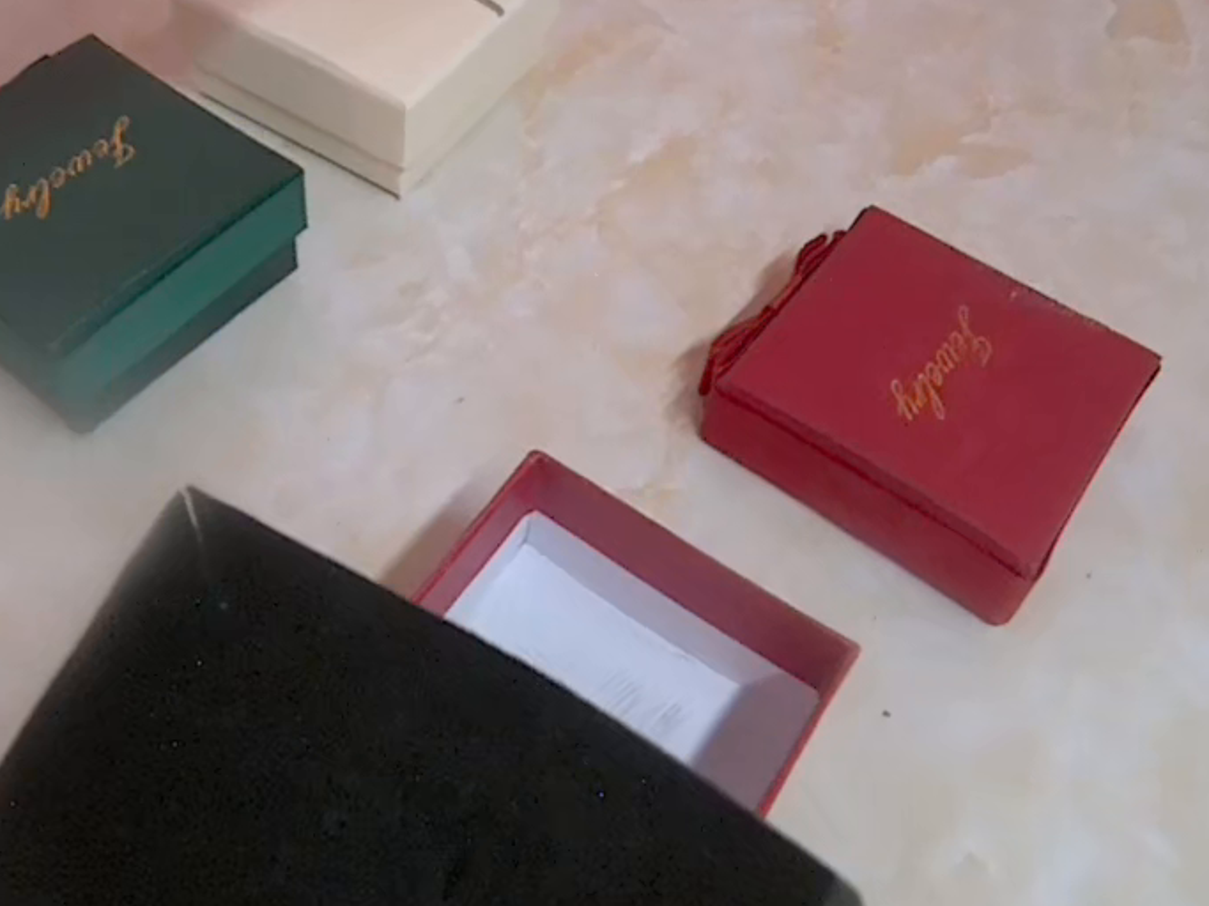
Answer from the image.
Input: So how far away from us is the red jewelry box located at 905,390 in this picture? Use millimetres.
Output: 298 millimetres.
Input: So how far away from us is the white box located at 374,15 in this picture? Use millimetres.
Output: 351 millimetres.
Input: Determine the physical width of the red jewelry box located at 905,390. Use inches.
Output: 3.4 inches.
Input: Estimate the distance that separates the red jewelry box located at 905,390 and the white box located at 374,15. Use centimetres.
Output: 18.2 centimetres.
